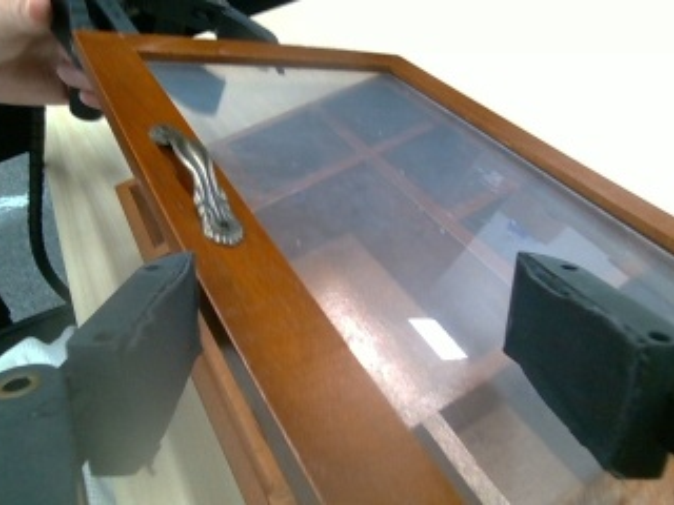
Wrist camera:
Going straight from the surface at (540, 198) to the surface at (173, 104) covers 6.9 inches.
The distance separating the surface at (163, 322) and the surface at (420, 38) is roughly 17.7 inches.
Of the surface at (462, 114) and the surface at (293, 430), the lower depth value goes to the surface at (293, 430).
